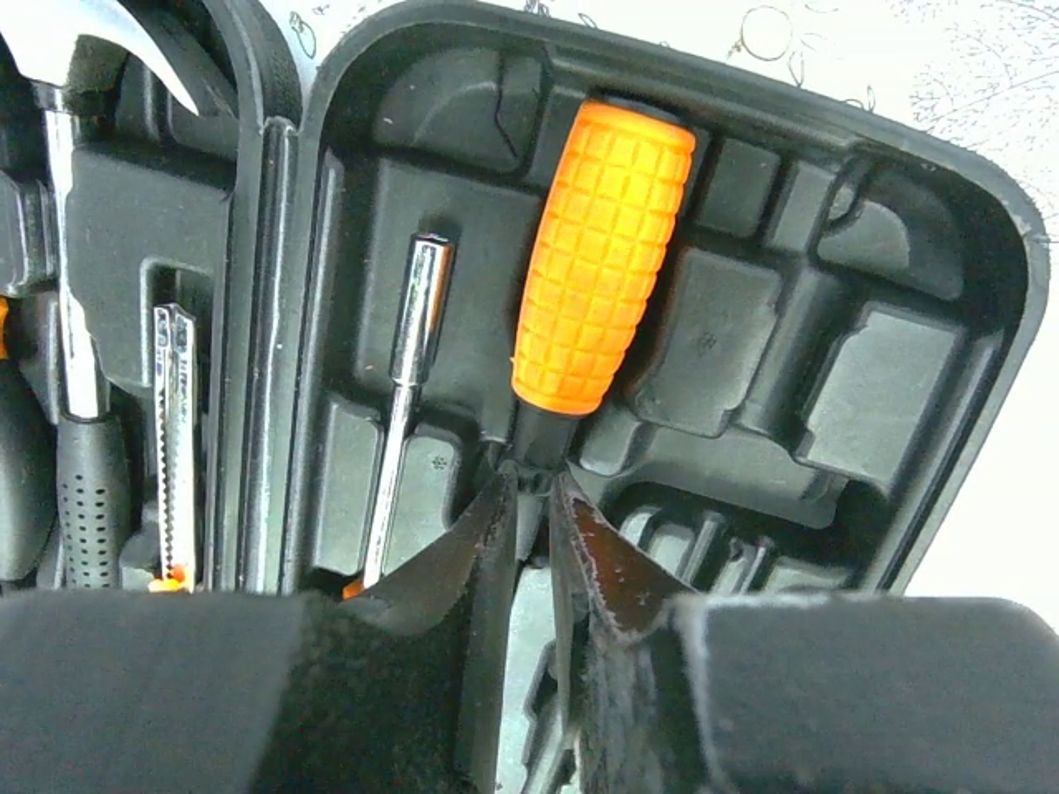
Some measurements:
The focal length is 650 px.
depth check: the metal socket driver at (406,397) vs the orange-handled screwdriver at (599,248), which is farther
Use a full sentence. Out of the metal socket driver at (406,397) and the orange-handled screwdriver at (599,248), the one further from the camera is the metal socket driver.
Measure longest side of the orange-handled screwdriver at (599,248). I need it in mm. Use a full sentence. The maximum extent of the orange-handled screwdriver at (599,248) is roughly 79 mm.
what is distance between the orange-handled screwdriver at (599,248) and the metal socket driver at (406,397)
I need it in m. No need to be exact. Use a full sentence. The distance separating the orange-handled screwdriver at (599,248) and the metal socket driver at (406,397) is roughly 0.06 m.
